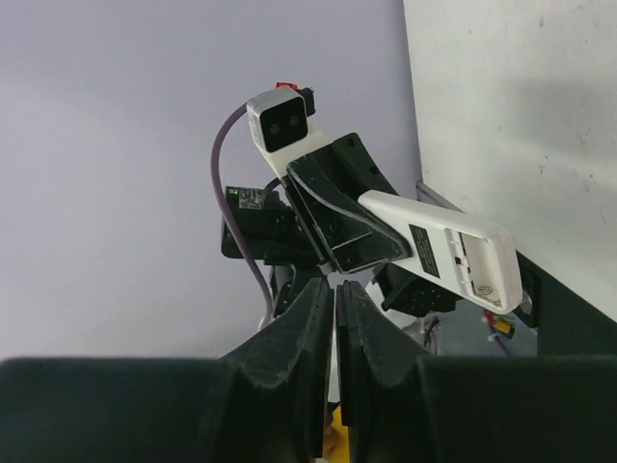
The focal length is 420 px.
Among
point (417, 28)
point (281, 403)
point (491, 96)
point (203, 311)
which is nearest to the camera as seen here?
point (281, 403)

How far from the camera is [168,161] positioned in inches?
28.85

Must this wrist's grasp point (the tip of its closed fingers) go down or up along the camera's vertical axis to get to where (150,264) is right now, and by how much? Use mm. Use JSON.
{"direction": "down", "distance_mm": 43}

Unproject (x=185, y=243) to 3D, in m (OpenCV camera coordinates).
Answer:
(-0.223, 0.022, 0.787)

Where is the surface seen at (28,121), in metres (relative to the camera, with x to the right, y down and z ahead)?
(-0.440, -0.174, 0.690)

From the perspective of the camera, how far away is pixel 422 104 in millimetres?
674

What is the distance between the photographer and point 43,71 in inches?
26.32

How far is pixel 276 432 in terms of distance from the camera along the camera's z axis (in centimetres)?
5.5

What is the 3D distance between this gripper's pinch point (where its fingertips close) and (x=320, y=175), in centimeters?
18.8

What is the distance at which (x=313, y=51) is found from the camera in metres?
0.690

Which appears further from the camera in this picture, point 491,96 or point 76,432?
point 491,96

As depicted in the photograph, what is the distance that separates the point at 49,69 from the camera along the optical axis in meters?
0.669

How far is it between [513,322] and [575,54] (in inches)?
12.99

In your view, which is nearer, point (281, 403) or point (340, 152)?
point (281, 403)

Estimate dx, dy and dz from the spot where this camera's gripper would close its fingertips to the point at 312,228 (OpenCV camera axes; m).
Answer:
(-0.005, -0.021, 0.199)

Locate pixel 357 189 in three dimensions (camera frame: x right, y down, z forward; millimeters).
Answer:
(39, -33, 327)

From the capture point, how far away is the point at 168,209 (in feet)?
2.498

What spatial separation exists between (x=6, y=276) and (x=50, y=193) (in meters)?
0.179

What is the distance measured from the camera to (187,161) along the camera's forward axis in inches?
28.97

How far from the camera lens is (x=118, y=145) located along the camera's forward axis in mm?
717

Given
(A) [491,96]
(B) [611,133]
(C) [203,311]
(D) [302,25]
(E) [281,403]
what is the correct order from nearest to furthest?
(E) [281,403], (B) [611,133], (A) [491,96], (D) [302,25], (C) [203,311]

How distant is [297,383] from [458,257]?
7.29 inches

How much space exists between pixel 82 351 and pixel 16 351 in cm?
11.3

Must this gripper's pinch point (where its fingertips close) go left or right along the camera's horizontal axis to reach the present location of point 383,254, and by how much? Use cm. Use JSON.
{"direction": "right", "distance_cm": 4.5}

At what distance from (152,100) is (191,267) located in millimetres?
301

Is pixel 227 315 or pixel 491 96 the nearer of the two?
pixel 491 96

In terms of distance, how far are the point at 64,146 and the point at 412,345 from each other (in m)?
0.769
